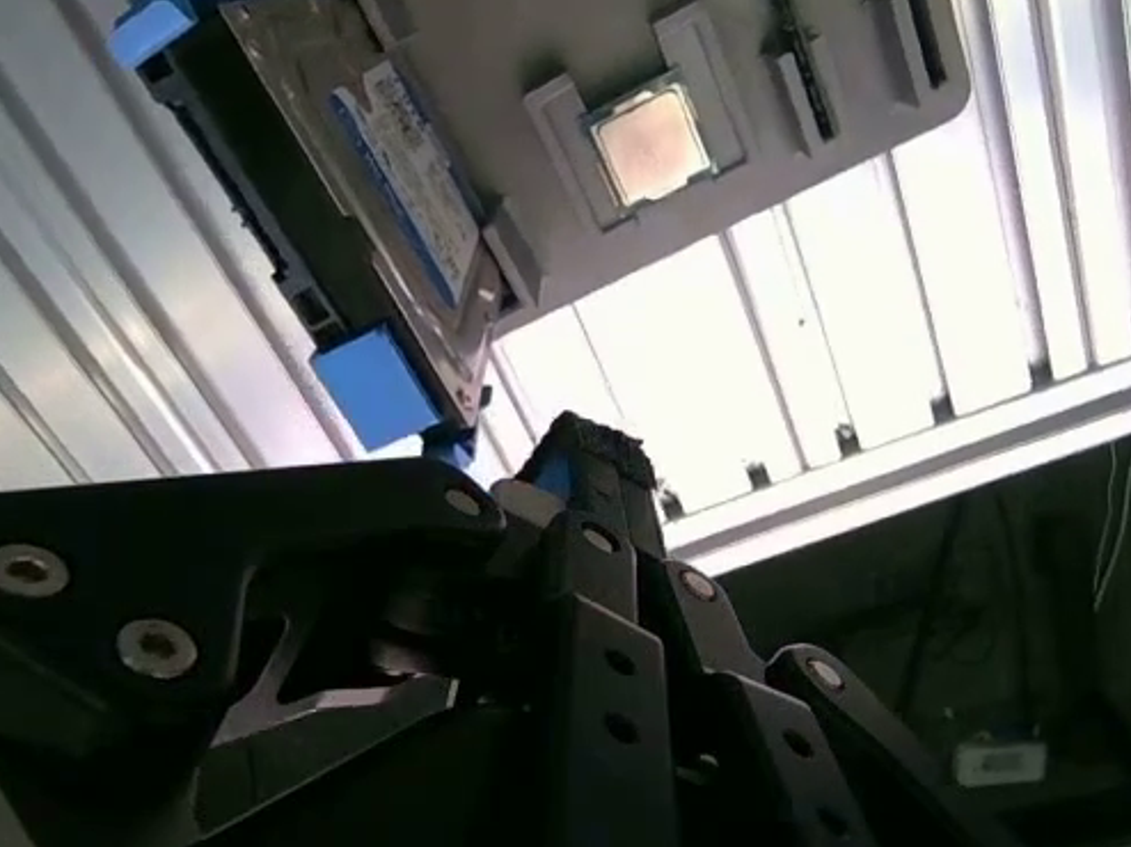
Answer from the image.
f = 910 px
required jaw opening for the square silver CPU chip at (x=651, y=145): 0.034 meters
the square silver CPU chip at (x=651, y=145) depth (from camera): 0.309 meters
